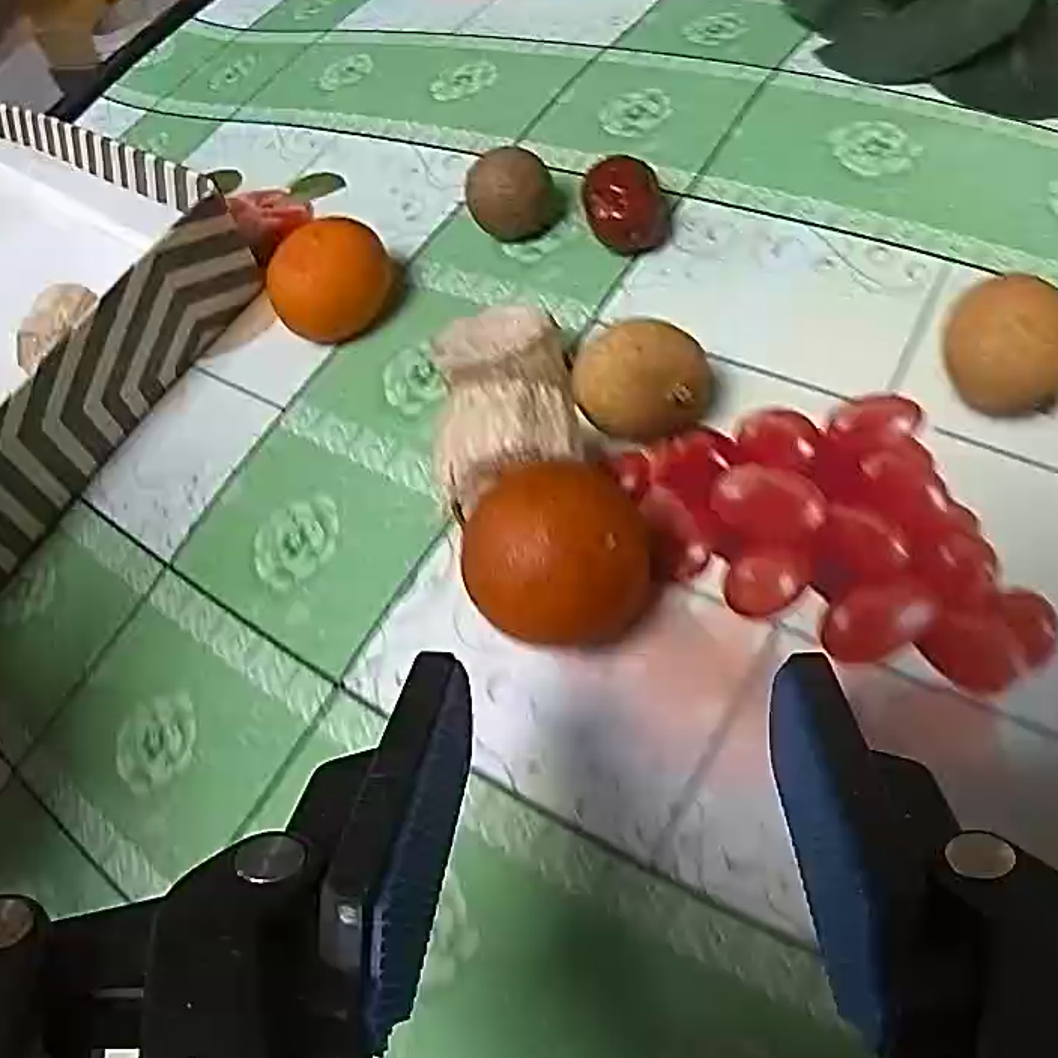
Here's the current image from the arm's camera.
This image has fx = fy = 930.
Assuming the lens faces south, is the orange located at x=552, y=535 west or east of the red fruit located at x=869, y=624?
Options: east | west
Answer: east
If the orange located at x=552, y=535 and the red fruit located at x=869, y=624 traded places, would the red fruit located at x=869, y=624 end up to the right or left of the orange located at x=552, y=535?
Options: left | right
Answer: left
